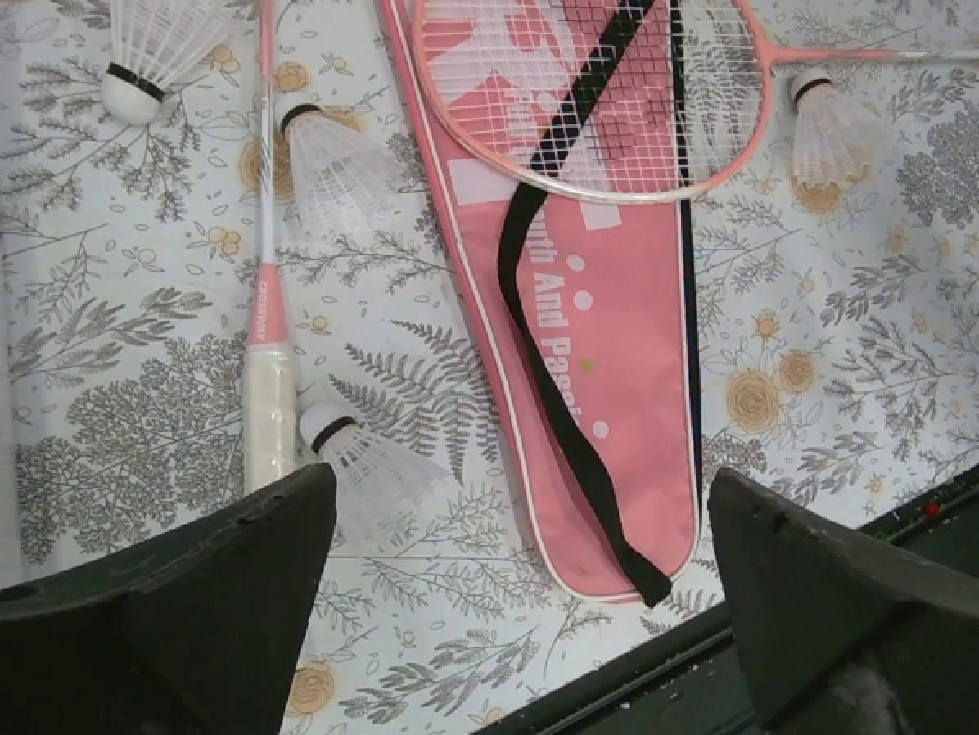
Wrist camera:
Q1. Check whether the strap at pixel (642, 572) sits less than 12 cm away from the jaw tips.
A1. no

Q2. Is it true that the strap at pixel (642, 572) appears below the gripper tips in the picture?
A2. yes

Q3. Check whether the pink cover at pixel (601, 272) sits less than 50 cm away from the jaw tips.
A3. yes

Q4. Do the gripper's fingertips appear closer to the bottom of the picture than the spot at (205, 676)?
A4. no

